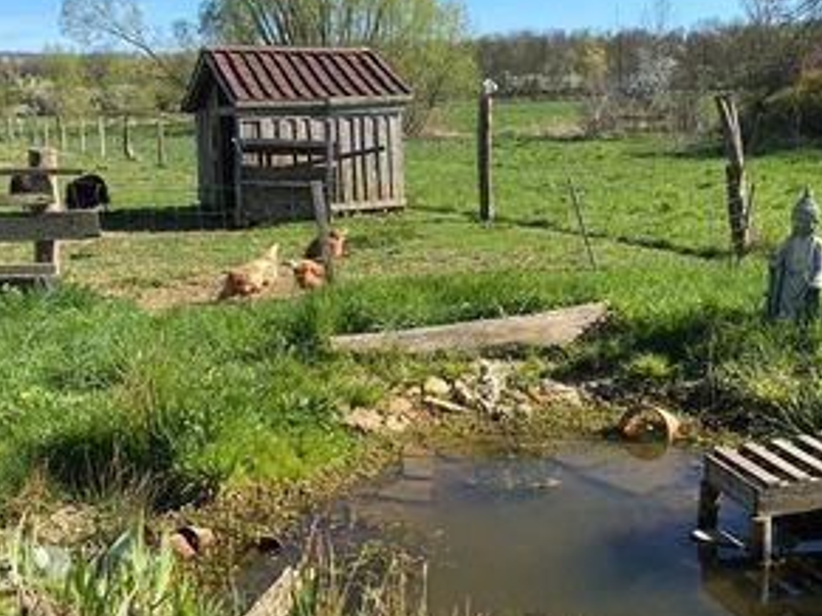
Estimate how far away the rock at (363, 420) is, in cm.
876.6
